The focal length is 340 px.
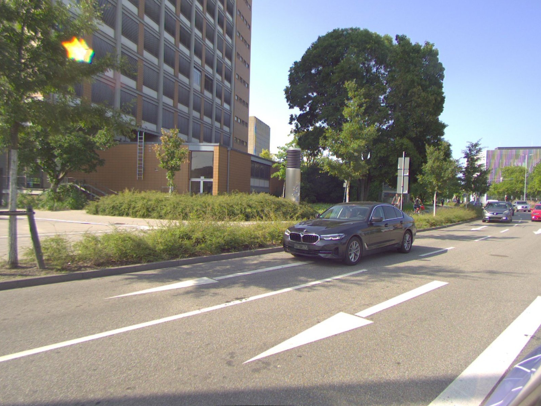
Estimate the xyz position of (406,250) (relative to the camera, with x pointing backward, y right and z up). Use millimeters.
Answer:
(-10055, 3988, -1335)

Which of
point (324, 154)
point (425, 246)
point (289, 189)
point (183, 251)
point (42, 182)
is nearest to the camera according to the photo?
point (183, 251)

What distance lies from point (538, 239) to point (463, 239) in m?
3.00

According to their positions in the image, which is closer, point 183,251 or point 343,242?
point 343,242

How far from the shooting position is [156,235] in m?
7.96

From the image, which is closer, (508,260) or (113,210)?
(508,260)

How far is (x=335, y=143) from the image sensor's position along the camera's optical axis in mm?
13891

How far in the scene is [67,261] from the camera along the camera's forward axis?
690 cm

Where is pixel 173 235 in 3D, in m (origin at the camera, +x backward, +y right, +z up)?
(-7.96, -2.31, -0.74)

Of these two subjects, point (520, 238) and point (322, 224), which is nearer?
point (322, 224)

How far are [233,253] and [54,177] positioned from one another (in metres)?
21.2

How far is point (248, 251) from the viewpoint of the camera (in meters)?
9.05

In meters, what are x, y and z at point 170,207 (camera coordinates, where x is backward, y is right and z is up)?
(-17.60, -5.32, -0.24)

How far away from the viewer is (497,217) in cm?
2601

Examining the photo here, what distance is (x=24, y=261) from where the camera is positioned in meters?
6.51

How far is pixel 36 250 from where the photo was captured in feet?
20.5

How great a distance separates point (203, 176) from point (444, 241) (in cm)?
1804

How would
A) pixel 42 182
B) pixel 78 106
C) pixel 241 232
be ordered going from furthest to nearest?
pixel 42 182
pixel 241 232
pixel 78 106

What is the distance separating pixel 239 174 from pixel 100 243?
22.1 m

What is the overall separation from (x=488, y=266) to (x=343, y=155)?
23.5 feet

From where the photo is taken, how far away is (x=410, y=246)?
10.2m

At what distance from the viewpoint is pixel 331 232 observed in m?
7.78

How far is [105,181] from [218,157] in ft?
32.9
